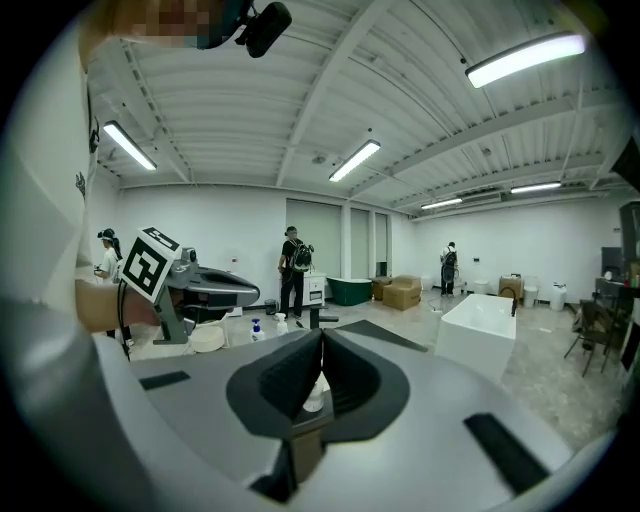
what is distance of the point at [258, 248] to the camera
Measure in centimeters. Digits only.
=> 329.7
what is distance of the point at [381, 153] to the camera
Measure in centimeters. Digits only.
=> 226.4
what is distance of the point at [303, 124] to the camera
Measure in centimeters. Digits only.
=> 145.7
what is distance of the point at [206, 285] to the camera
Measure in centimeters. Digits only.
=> 17.8
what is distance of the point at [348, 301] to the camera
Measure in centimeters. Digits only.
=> 357.0
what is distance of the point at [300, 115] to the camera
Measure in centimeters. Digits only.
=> 139.5
